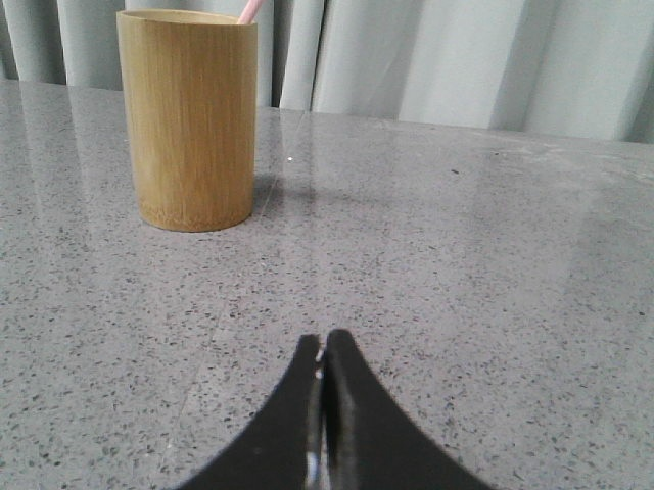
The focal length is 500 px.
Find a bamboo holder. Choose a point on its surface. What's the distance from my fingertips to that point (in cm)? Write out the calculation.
Where the fingertips would meet: pixel (336, 371), depth ≈ 11.7 cm
Bamboo holder: pixel (187, 61), depth ≈ 27.8 cm
Forward = object depth − fingertip depth = 27.8 − 11.7 = 16.1 cm
Right of the fingertips ≈ -7.8 cm
Down from the fingertips ≈ -12.6 cm
Total distance = √(forward² + right² + down²) = √(16.1² + (-7.8)² + (-12.6)²) = 21.9 cm
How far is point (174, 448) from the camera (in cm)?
18.2
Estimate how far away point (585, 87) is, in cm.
65.5
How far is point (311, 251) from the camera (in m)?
0.321
